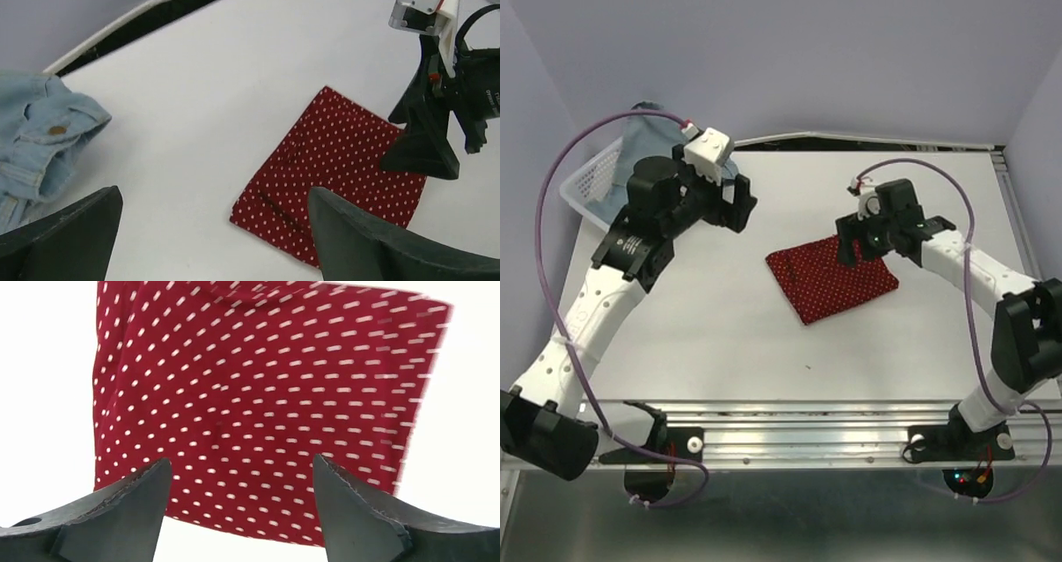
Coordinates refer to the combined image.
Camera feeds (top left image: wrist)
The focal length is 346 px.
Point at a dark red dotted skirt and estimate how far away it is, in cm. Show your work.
Position in the image: (338, 173)
Opposite edges: (274, 151), (404, 226)
Apparent size = sqrt((404 - 274)**2 + (226 - 151)**2) = 150 px
Real size ~ 20.1 cm
Depth = focal length * real size / apparent size = 346 * 20.1 / 150 = 46.4 cm
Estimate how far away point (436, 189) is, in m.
0.480
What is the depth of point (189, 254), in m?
0.452
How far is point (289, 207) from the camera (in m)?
0.455
